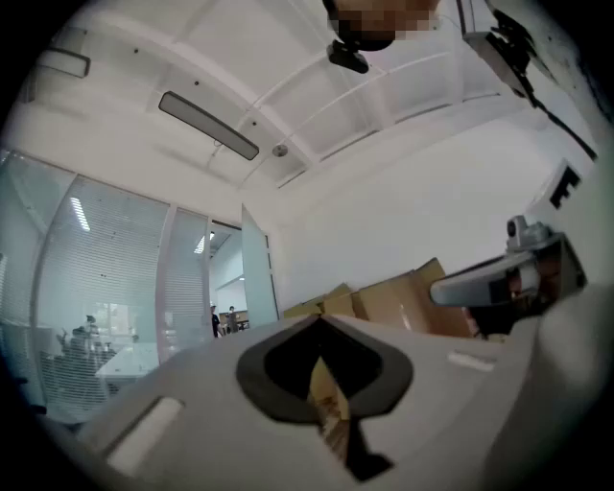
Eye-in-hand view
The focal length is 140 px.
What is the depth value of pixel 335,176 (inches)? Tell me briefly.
Seen from the camera, pixel 335,176 lies at a depth of 80.3 in.
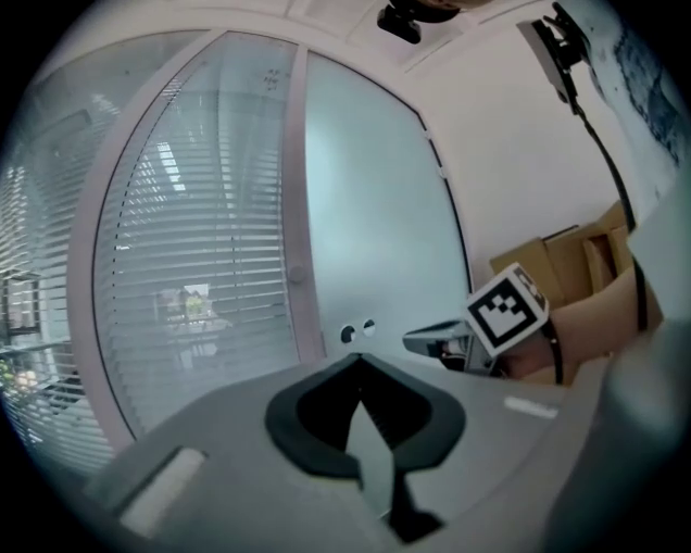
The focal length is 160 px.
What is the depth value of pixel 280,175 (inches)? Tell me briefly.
Seen from the camera, pixel 280,175 lies at a depth of 11.2 in.
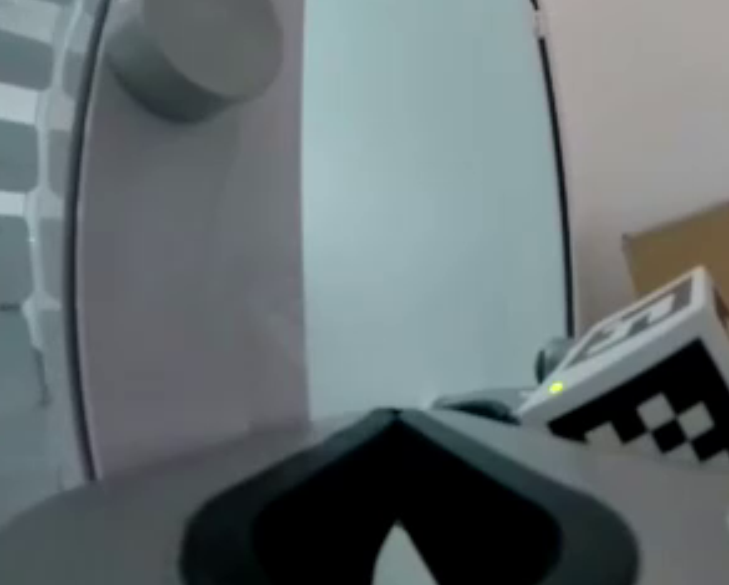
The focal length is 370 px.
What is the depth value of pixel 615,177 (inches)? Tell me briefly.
Seen from the camera, pixel 615,177 lies at a depth of 32.0 in.
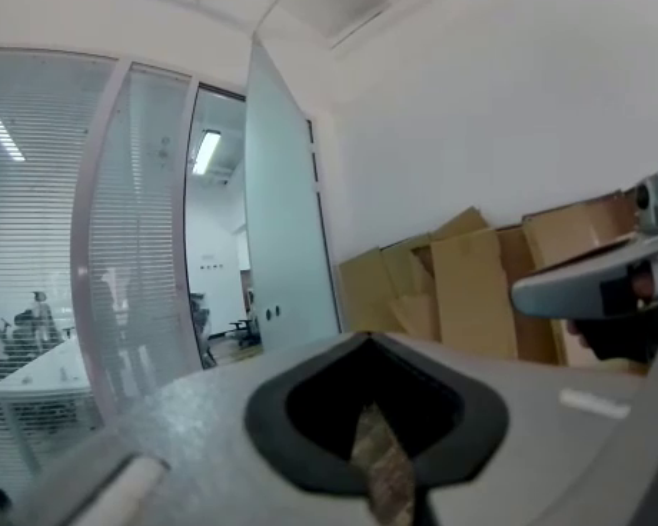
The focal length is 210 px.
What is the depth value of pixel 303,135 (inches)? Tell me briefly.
Seen from the camera, pixel 303,135 lies at a depth of 52.1 in.
